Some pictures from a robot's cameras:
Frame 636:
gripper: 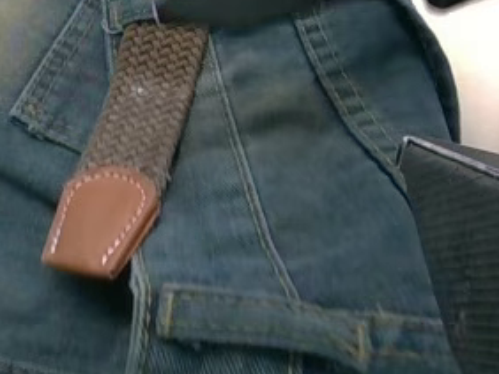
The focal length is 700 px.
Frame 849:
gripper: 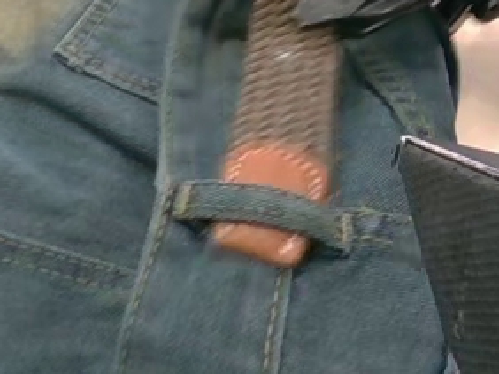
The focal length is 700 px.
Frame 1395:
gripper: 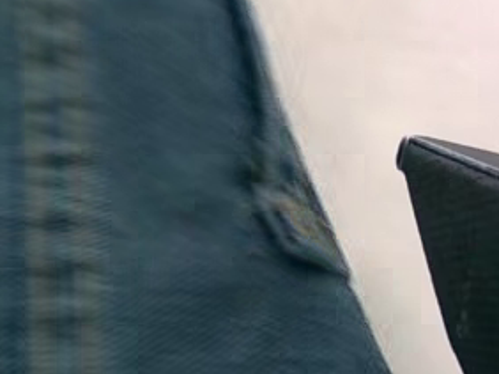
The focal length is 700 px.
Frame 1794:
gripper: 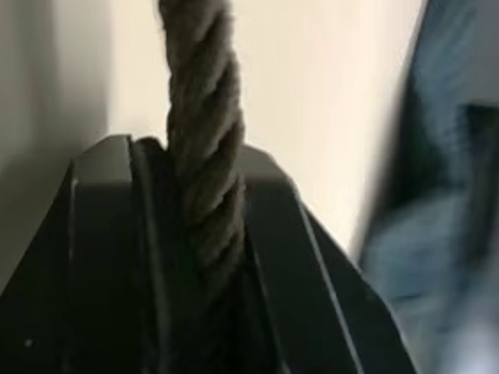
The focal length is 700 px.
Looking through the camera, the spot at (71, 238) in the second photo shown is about 25.0 centimetres away.
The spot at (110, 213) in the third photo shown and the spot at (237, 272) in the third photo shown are 2.5 centimetres apart.
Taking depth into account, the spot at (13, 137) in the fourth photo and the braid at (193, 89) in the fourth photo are 3.3 centimetres apart.
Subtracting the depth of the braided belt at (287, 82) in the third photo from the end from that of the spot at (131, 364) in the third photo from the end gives -4.3 centimetres.
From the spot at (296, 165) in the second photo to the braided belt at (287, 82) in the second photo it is 3.6 centimetres.
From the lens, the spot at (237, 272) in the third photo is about 13.0 centimetres away.
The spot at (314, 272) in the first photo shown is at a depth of 17.6 centimetres.
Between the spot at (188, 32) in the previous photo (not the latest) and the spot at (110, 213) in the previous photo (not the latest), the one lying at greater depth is the spot at (188, 32) in the previous photo (not the latest).
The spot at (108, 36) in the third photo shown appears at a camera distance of 14.5 centimetres.
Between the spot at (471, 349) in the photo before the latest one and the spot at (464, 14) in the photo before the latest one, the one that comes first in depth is the spot at (471, 349) in the photo before the latest one.
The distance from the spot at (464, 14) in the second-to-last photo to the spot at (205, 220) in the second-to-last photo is 12.1 centimetres.
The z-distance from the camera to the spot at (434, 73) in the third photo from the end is 28.9 centimetres.
